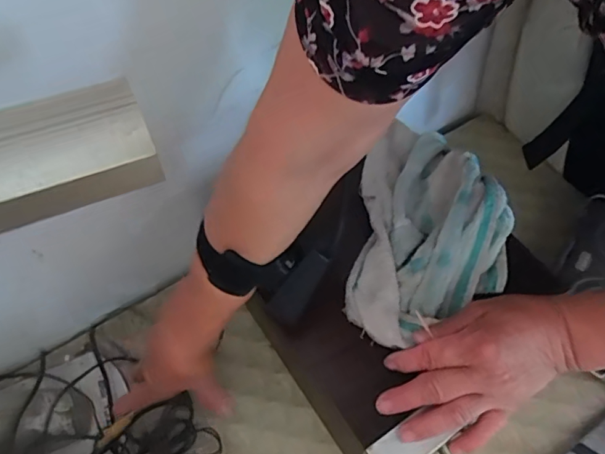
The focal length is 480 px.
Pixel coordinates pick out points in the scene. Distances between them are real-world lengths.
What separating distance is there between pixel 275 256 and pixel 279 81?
130mm

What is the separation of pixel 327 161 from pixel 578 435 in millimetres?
416

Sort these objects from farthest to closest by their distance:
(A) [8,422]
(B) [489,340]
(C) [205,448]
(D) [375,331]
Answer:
(C) [205,448] → (A) [8,422] → (D) [375,331] → (B) [489,340]

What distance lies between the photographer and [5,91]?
32.3cm

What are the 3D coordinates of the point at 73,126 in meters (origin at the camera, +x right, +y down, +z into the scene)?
(-0.101, -0.044, 0.212)

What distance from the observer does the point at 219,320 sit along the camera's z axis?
1.246 ft

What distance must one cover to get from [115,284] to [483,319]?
15.70 inches

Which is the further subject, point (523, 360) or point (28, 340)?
point (28, 340)

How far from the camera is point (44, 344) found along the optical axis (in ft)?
1.796

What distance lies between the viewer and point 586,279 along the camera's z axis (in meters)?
0.530

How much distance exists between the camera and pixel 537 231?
62.6 cm

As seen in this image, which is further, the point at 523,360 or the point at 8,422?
the point at 8,422

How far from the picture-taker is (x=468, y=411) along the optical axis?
0.340 meters

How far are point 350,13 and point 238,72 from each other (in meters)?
0.225

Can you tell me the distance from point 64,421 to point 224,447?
160 mm

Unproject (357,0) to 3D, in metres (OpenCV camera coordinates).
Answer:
(0.024, -0.100, 0.212)

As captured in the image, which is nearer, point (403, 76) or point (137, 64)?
point (403, 76)

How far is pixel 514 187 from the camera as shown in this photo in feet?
2.158

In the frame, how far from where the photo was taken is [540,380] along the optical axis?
0.360m

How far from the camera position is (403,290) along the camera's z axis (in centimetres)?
38.9

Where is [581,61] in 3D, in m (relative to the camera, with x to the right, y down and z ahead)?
(0.283, -0.167, 0.487)

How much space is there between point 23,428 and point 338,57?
1.432 ft

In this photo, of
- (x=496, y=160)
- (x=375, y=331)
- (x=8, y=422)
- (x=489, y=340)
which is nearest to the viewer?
(x=489, y=340)
